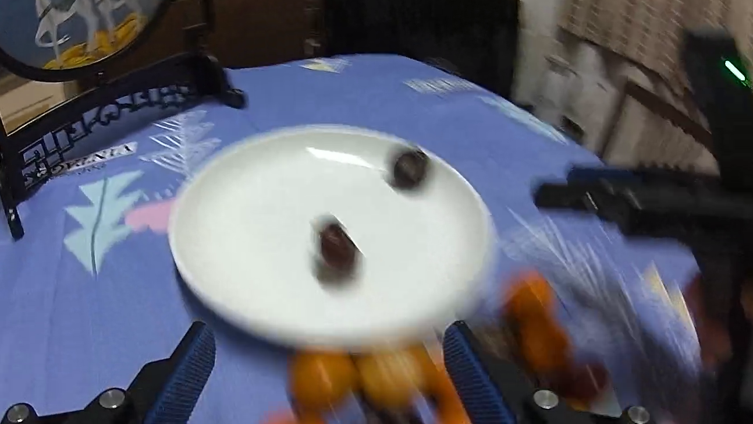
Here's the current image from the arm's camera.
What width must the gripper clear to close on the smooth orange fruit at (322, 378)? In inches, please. 1.4 inches
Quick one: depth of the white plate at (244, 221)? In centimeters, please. 30.4 centimeters
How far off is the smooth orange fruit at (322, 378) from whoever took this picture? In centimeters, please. 17.8 centimeters
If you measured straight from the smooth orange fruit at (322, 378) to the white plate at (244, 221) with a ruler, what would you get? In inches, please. 6.6 inches
